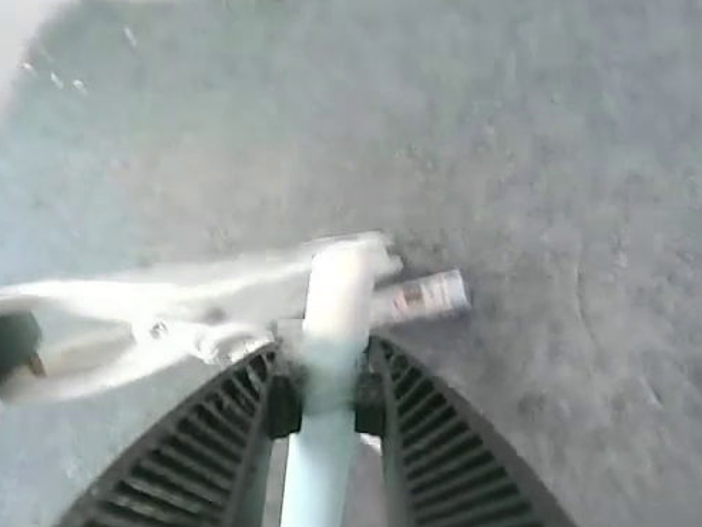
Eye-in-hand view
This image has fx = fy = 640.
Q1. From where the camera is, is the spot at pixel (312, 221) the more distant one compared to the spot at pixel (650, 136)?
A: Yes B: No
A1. A

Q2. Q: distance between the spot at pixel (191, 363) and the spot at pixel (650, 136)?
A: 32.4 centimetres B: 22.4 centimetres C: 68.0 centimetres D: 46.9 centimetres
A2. A

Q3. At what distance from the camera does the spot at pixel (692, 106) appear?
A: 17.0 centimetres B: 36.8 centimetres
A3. B

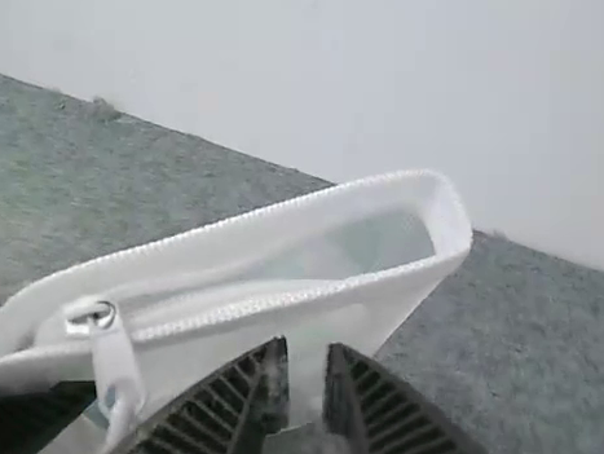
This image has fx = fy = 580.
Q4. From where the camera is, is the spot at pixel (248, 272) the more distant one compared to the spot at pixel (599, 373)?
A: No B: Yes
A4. A

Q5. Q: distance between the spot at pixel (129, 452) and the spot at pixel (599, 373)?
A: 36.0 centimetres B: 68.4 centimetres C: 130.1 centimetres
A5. A

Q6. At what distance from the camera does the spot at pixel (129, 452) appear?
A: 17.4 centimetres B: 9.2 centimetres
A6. B

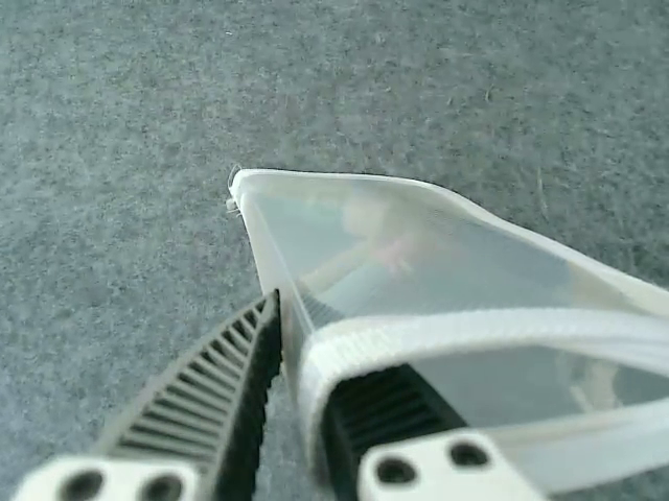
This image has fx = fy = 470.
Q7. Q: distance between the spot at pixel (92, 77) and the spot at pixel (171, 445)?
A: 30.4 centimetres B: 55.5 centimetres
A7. A

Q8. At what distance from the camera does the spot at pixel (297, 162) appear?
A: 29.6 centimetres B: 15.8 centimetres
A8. A

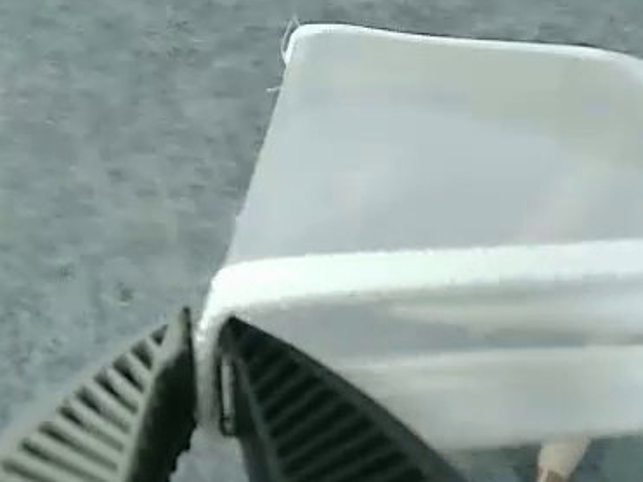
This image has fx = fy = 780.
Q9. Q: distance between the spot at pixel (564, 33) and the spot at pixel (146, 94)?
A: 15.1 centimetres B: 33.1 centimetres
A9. A

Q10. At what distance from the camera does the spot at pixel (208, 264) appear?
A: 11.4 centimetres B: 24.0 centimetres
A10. B

